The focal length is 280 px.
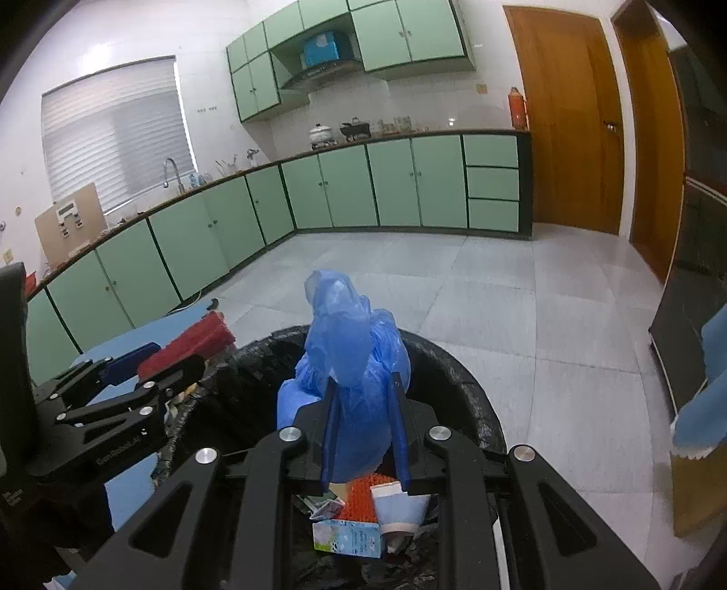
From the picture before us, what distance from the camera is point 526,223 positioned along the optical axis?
5.492 ft

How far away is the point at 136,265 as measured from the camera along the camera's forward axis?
140.3cm

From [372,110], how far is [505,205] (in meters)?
1.564

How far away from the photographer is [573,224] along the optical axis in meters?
1.916

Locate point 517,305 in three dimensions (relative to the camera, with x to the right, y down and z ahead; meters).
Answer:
(0.718, -0.015, 1.168)

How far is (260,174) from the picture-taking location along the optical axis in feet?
7.259

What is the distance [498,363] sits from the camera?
92.3cm

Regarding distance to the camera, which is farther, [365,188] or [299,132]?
[299,132]

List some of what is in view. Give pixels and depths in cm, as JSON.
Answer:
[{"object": "crumpled blue plastic bag", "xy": [350, 363], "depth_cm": 10.4}]

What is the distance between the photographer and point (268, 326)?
1399 millimetres

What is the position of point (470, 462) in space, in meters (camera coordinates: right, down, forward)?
(0.028, 0.040, 0.061)

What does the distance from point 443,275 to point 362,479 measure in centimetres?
132.5

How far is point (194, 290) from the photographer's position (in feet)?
6.078

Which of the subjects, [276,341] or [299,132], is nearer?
[276,341]

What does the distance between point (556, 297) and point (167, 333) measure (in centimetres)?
154.4

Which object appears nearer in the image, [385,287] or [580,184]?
[385,287]

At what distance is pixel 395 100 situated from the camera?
2034 mm

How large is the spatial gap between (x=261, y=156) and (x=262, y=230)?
44.32 inches
